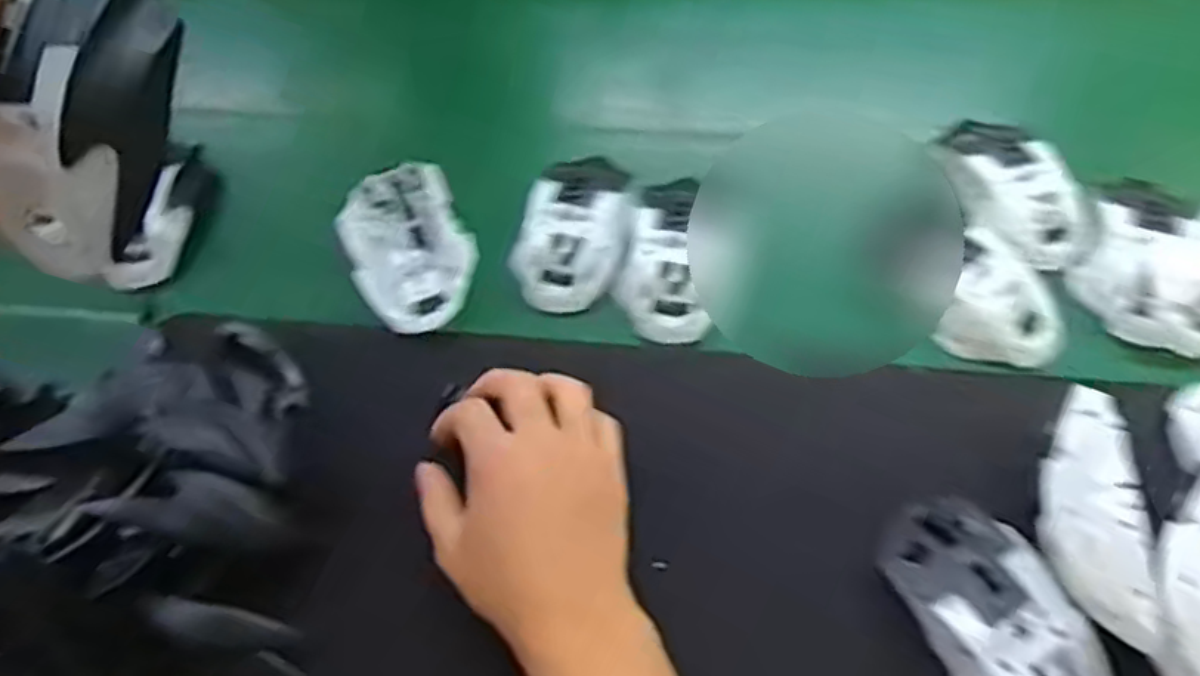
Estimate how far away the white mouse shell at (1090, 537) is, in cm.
39.8
